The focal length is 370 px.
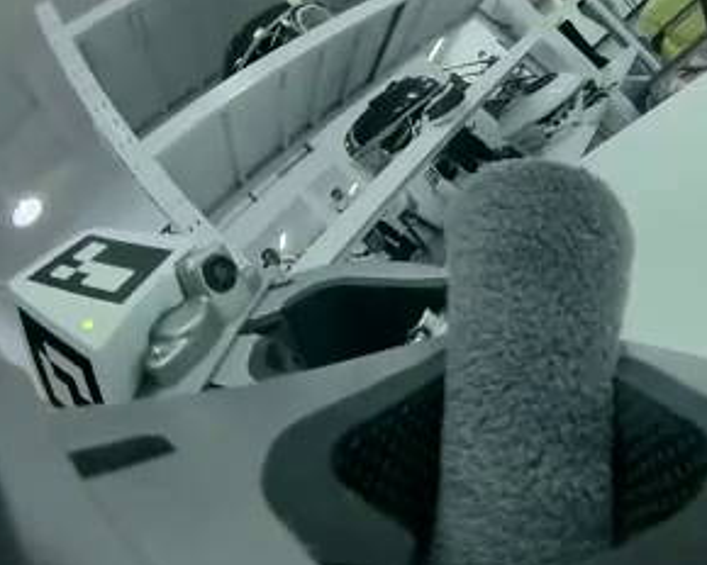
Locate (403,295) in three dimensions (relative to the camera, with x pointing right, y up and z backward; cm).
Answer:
(2.4, -0.7, -18.8)

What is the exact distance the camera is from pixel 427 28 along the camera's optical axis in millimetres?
1448

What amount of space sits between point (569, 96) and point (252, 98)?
1.110 meters

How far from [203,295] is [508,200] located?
0.510 feet

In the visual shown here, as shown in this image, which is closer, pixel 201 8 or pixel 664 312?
pixel 664 312

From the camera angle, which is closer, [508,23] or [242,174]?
[242,174]

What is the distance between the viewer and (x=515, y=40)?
1.693 m

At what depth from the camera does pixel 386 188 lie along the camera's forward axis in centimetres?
87.7

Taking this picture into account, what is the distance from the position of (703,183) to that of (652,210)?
0.200 feet

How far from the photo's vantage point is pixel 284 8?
0.980m

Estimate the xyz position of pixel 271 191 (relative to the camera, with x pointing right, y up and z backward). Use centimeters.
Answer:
(-155.9, 160.5, -721.3)

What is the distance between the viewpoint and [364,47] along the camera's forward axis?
1213 mm

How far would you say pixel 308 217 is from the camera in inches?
286.35

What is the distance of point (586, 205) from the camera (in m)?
0.065

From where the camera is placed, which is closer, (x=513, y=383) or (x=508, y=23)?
(x=513, y=383)

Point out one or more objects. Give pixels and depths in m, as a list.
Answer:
- rolled grey cloth [530,371]: 0.066 m

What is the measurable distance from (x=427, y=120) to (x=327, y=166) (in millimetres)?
6421

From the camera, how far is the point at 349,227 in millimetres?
850
